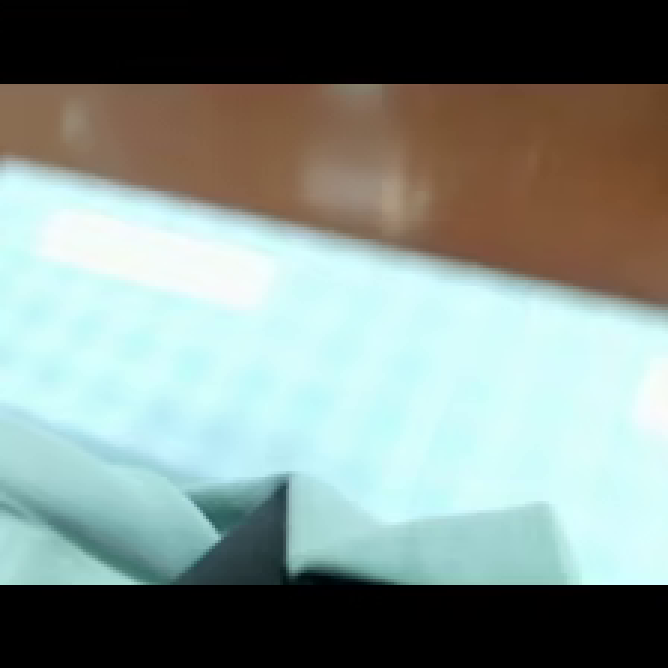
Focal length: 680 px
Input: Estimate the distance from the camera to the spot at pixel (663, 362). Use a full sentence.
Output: From where the picture was taken, the spot at pixel (663, 362) is about 28.8 inches away.
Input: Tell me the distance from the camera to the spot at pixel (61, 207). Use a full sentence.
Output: The distance between the lens and the spot at pixel (61, 207) is 37.3 inches.
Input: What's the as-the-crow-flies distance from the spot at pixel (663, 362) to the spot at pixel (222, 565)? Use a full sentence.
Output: In the real scene, the spot at pixel (663, 362) and the spot at pixel (222, 565) are separated by 28.5 inches, point to point.
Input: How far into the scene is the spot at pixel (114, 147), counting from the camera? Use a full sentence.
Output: The spot at pixel (114, 147) appears at a camera distance of 37.5 inches.
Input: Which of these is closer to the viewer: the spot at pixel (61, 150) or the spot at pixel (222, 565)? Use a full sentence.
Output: Out of the spot at pixel (61, 150) and the spot at pixel (222, 565), closest to the camera is the spot at pixel (222, 565).
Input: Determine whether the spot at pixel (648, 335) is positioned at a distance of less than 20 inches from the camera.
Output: No.
